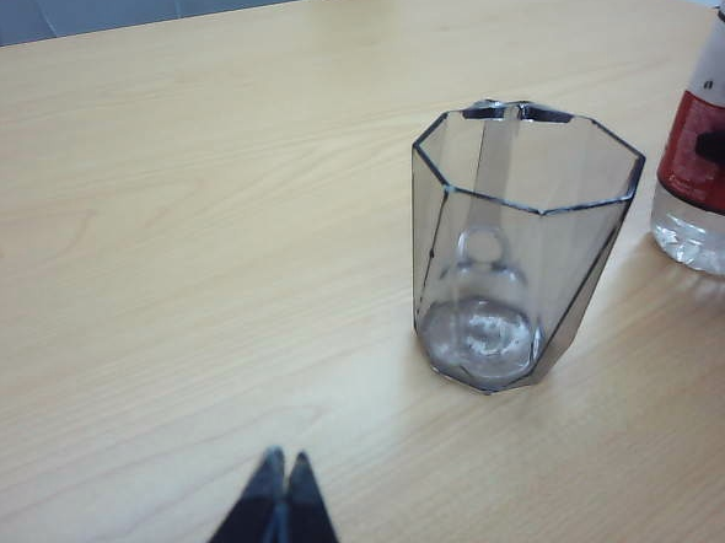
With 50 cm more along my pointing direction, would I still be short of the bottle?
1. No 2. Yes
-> 1
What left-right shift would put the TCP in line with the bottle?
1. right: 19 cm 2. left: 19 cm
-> 1
